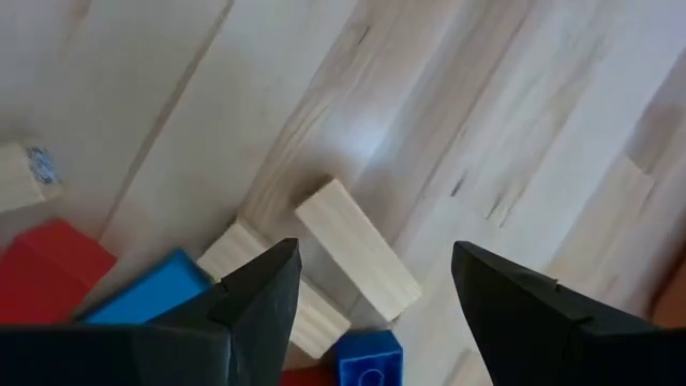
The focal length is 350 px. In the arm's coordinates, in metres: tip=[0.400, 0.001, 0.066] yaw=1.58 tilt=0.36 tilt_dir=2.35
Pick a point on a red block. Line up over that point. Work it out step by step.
Red block: pixel (48, 263)
Spot straight below the gripper: (332, 217)
Gap right in the image ≈ -0.112 m
Gap up in the image ≈ -0.009 m
Image right, in the arm's axes = (cos(yaw), sin(yaw)) = (cos(1.58), sin(1.58)) = (-0.009, 1.000)
Image up, in the arm's axes = (-sin(yaw), cos(yaw)) = (-1.000, -0.009)
Move = gap right * image right + gap up * image up = -0.112 * (-0.009, 1.000) + (-0.009) * (-1.000, -0.009) = (0.010, -0.112) m
Goal = tip + move = (0.400, 0.001) + (0.010, -0.112) = (0.410, -0.111) m
Distance to move = sqrt(0.010^2 + (-0.112)^2) = 0.112 m
Lined up before moving (within 0.02 m)? 0.112 >= 0.02, so no
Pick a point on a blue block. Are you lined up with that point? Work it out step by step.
Blue block: pixel (155, 292)
Spot straight below the gripper: (332, 217)
Gap right in the image ≈ -0.078 m
Gap up in the image ≈ -0.026 m
Image right, in the arm's axes = (cos(yaw), sin(yaw)) = (cos(1.58), sin(1.58)) = (-0.009, 1.000)
Image up, in the arm's axes = (-sin(yaw), cos(yaw)) = (-1.000, -0.009)
Move = gap right * image right + gap up * image up = -0.078 * (-0.009, 1.000) + (-0.026) * (-1.000, -0.009) = (0.027, -0.078) m
Goal = tip + move = (0.400, 0.001) + (0.027, -0.078) = (0.427, -0.077) m
Distance to move = sqrt(0.027^2 + (-0.078)^2) = 0.083 m
Lined up (within 0.02 m)? 0.083 >= 0.02, so no
